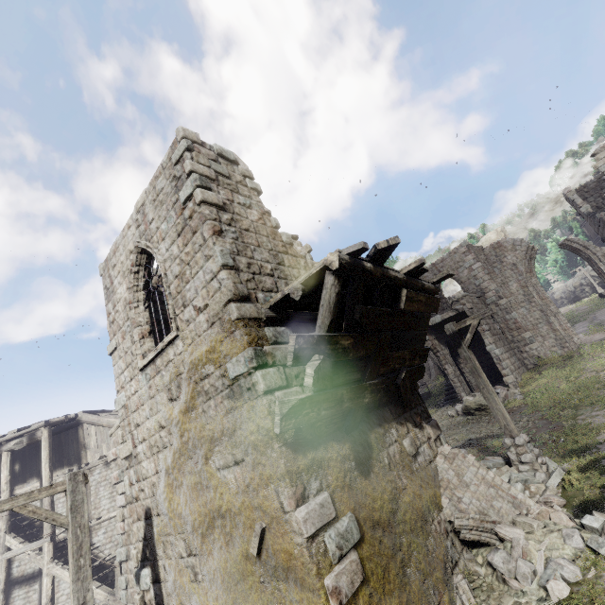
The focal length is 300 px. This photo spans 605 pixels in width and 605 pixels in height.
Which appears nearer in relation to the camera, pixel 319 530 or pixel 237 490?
pixel 319 530

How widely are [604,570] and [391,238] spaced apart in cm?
631

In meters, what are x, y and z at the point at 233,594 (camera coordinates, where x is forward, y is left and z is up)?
(4.98, 1.13, -4.80)

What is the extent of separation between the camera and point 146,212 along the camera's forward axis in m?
8.23

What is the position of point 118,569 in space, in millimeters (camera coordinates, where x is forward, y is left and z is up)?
(13438, 8167, -11863)

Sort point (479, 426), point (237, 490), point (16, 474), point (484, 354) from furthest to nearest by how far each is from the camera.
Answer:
point (484, 354), point (16, 474), point (479, 426), point (237, 490)

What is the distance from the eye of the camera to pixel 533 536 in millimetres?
5867

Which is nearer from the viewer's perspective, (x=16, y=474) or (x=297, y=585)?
(x=297, y=585)

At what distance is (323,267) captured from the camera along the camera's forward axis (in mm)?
5098

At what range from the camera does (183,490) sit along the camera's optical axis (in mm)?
6156

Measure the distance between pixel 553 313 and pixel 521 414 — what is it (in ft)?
37.3

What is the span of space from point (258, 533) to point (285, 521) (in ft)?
1.77

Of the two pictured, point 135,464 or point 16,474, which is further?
point 16,474

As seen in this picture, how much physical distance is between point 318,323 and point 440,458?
5.58 metres

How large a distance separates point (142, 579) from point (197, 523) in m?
2.91

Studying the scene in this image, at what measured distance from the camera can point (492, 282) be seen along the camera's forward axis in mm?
23531

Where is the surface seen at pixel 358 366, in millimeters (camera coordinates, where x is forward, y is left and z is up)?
(5922, -1101, -1249)

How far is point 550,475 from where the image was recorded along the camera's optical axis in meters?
8.01

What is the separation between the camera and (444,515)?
6.71 m

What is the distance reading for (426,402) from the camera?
35656mm

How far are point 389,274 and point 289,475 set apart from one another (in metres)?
4.06

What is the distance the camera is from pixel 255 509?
4777mm

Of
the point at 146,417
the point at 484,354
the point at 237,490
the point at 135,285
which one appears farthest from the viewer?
the point at 484,354
